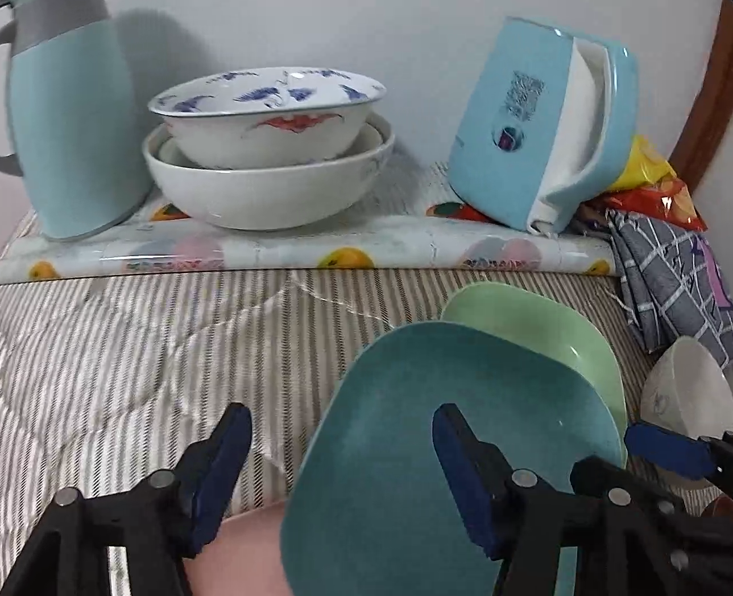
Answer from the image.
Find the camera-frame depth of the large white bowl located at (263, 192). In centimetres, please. Around 19.1 cm
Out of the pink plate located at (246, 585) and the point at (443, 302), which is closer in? The pink plate located at (246, 585)
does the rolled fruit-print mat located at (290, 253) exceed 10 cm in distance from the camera Yes
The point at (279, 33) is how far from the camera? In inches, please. Around 10.6 in
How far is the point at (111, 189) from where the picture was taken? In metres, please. Around 0.230 m
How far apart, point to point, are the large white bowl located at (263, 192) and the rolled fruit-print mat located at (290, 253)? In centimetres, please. Around 5.3 cm
